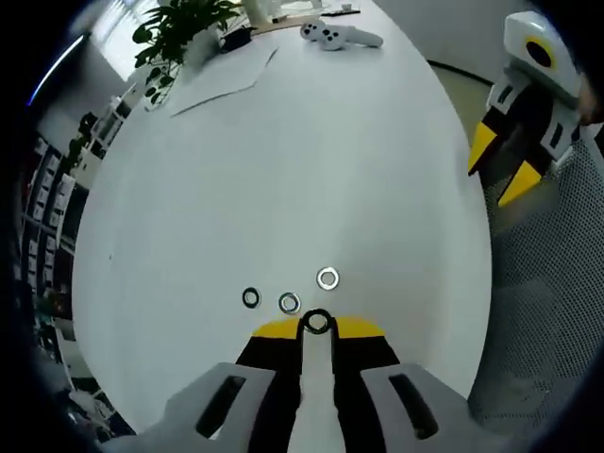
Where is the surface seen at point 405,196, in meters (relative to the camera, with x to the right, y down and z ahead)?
(0.087, -0.031, 0.171)

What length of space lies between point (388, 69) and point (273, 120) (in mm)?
217

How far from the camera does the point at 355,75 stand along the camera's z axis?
23.8cm

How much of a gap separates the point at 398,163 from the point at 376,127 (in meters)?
0.06

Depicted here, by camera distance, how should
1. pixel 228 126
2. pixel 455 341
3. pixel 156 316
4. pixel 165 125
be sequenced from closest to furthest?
1. pixel 455 341
2. pixel 156 316
3. pixel 228 126
4. pixel 165 125

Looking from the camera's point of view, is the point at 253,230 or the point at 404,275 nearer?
the point at 404,275

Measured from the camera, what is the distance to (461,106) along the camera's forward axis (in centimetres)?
19.0

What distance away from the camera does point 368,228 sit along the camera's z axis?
0.17m

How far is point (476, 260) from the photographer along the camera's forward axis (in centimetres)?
14.1

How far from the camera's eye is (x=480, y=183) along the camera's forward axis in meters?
0.16

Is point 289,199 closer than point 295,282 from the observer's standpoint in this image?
No

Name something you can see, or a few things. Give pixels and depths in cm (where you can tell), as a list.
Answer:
- white game controller (335,37)
- white table (283,171): 20.3 cm
- dark washer (316,323)
- potted plant (179,28)

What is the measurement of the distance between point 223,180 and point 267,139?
0.243ft

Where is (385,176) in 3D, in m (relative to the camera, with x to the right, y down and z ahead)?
(0.071, -0.053, 0.181)

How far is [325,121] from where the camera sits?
0.21m

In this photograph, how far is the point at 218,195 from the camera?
0.696 feet

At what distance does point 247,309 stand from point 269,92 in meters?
0.30

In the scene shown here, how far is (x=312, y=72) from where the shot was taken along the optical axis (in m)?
0.26
